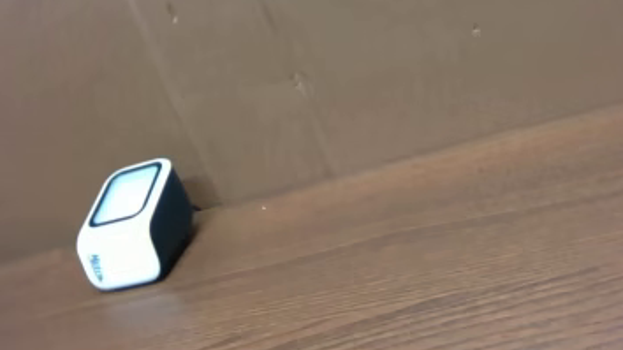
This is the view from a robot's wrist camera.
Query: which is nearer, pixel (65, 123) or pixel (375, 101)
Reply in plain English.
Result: Pixel (375, 101) is closer.
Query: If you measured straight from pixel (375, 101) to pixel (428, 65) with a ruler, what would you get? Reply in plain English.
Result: Somewhere around 68 mm.
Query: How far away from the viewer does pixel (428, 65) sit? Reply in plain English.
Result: It's 587 mm away.
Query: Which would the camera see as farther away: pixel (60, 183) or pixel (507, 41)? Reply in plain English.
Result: Pixel (60, 183) is further away.
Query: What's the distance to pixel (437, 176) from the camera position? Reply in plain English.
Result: I'd say 571 mm.
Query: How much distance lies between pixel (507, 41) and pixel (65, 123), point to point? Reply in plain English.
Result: Roughly 518 mm.
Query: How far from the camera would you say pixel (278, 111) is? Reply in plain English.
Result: I'd say 644 mm.
